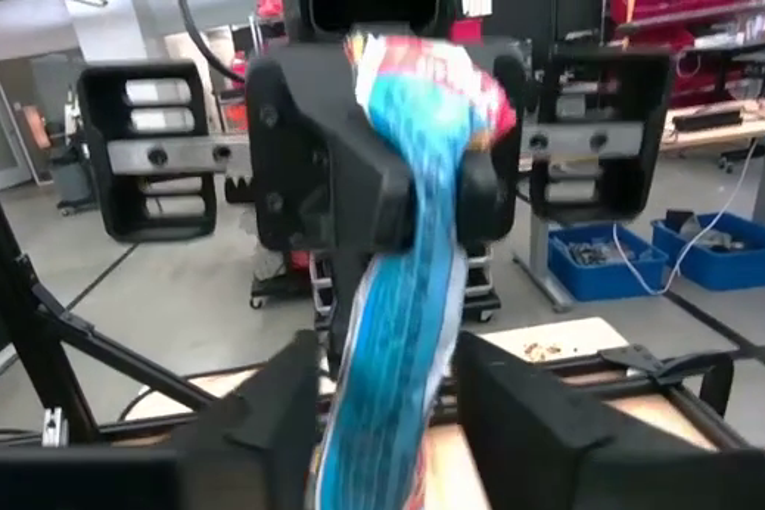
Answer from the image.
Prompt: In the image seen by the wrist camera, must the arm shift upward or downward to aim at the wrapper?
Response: up

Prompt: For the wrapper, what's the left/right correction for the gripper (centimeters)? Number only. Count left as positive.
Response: -0.7

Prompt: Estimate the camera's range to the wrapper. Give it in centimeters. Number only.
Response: 9.1

